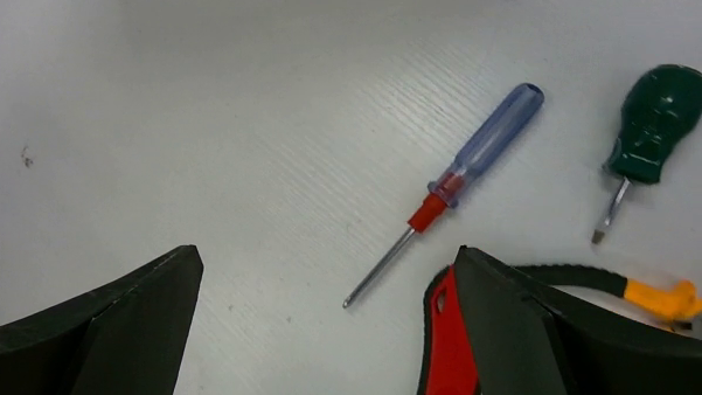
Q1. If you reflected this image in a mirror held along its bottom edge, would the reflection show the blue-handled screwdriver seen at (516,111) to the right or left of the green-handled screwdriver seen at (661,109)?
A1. Left.

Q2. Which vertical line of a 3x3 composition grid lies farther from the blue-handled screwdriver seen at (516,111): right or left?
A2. Left.

